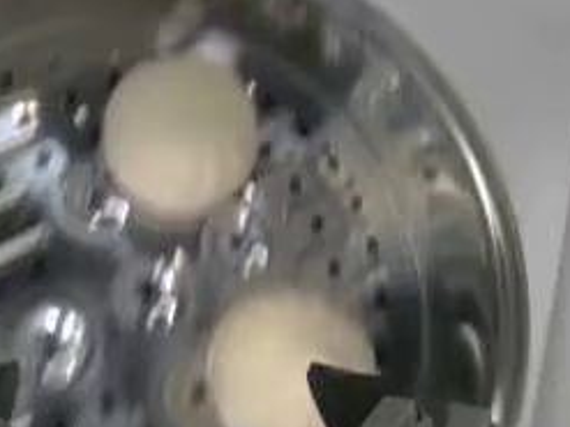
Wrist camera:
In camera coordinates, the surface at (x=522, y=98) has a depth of 64.3 cm.
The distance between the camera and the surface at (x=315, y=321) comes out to 33.7 cm.
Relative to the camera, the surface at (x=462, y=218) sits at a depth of 34.9 cm.
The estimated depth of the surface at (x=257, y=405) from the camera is 32.8 cm.
